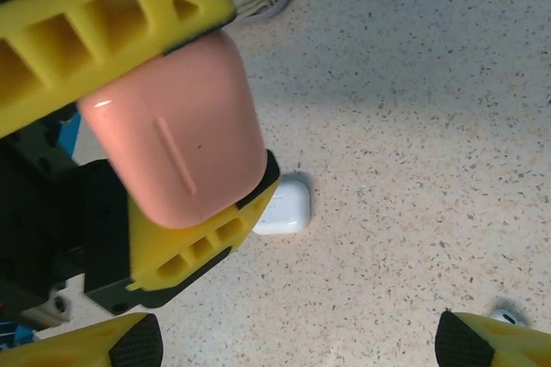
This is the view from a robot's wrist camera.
Project the fingertip-to-pink case near (175,126) vector onto the approach axis: how long is it? Answer: 2.0 centimetres
Whether the pink case near (175,126) is to the gripper's right. Answer: no
Gripper-frame vertical error to the pink case near (175,126)? Answer: 4.9 centimetres up
